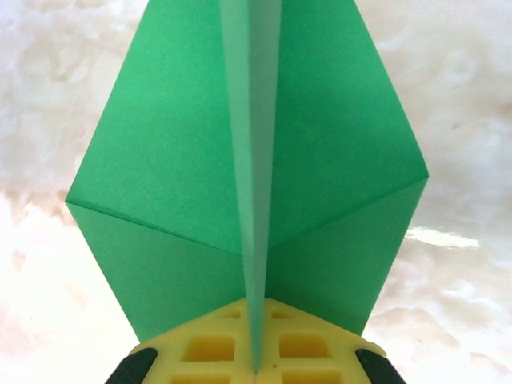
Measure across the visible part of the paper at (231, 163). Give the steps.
Actual span ≈ 9.2 cm
Opposite edges: (105, 111), (403, 235)
Span in pixels = √((403 - 105)² + (235 - 111)²) = 323 px
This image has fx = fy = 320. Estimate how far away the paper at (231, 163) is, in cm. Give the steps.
Distance from the camera = focal length · actual span / span in pixels = 320 · 9.2 / 323 = 9.1 cm
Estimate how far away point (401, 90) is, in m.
0.15
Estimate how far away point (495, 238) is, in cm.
14.7
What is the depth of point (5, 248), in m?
0.19
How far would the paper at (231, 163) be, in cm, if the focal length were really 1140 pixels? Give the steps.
Distance from the camera = focal length · actual span / span in pixels = 1140 · 9.2 / 323 = 32.5 cm
